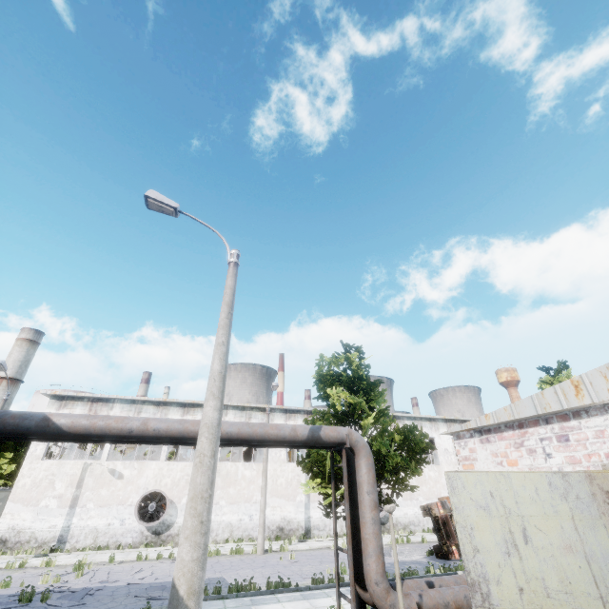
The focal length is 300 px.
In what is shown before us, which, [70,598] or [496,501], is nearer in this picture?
[496,501]

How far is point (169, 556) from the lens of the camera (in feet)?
59.7

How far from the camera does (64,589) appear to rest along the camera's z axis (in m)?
12.8

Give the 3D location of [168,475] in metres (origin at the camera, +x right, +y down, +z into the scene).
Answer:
(-10.45, 13.16, 23.47)

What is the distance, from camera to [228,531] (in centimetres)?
2289

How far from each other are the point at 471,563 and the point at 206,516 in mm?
4171

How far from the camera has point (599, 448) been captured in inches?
213

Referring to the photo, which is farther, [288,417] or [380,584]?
[288,417]

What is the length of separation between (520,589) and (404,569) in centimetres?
1485

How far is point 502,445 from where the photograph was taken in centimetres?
713

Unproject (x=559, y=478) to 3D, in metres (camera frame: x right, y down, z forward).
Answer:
(4.32, 2.94, 5.15)

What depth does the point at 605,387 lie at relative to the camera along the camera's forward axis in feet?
17.2

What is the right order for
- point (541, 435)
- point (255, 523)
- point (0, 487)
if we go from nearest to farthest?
point (541, 435) < point (255, 523) < point (0, 487)

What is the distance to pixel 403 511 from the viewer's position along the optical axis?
1077 inches

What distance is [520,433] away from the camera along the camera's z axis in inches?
267

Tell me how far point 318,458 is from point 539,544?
653 cm

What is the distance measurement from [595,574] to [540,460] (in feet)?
6.65

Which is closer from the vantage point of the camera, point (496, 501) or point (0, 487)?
point (496, 501)

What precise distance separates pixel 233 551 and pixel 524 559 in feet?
66.8

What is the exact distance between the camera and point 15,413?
7.36 metres

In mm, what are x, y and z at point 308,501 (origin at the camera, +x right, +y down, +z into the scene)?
(358, 16505, 25453)

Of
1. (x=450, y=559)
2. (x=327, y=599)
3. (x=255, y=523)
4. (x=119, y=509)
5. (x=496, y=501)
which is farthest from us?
(x=255, y=523)

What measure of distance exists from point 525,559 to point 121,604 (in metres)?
14.1
